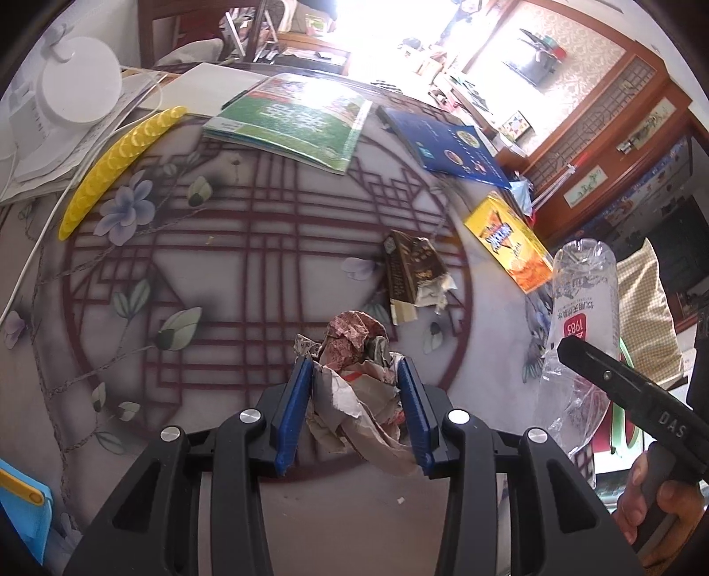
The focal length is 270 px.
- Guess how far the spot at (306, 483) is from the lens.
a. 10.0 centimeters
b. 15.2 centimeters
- b
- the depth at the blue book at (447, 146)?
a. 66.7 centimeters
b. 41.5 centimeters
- b
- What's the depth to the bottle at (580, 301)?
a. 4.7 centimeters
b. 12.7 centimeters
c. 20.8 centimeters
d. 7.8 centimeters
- b
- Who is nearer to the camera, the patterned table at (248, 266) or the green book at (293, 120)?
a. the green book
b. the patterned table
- b
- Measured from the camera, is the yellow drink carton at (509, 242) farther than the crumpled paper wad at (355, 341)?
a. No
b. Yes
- b
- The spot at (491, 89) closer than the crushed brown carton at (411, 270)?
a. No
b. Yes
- a
